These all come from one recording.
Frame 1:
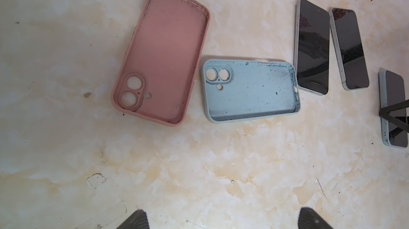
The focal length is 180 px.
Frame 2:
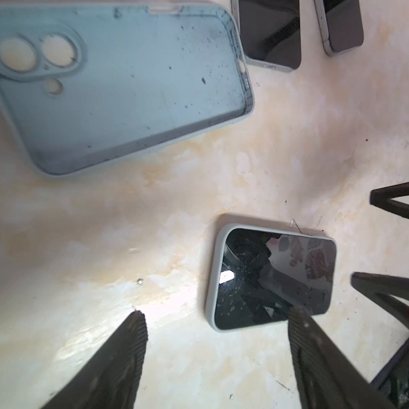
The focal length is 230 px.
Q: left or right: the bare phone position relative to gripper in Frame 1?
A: right
